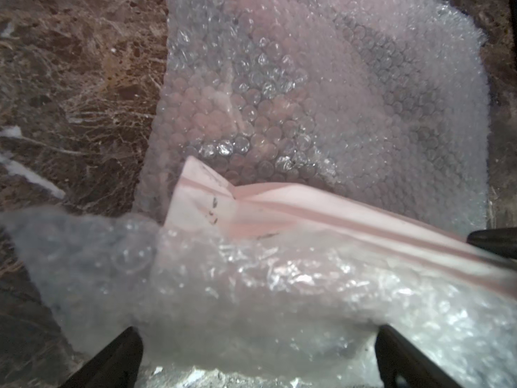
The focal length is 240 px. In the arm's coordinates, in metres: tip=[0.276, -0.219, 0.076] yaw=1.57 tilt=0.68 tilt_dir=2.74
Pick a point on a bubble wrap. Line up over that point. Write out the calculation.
Bubble wrap: at (334, 94)
Where the gripper would land: (228, 302)
Error right in the image ≈ 0.081 m
Error up in the image ≈ 0.145 m
Image right, in the arm's axes = (cos(yaw), sin(yaw)) = (cos(1.57), sin(1.57)) = (0.001, 1.000)
Image up, in the arm's axes = (-sin(yaw), cos(yaw)) = (-1.000, 0.001)
Move = error right · image right + error up · image up = 0.081 · (0.001, 1.000) + 0.145 · (-1.000, 0.001) = (-0.145, 0.081) m
Target = tip + move = (0.276, -0.219) + (-0.145, 0.081) = (0.131, -0.138) m
Length of the move = √((-0.145)² + 0.081²) = 0.166 m
Lined up already (within 0.02 m)? 0.166 ≥ 0.02, so no
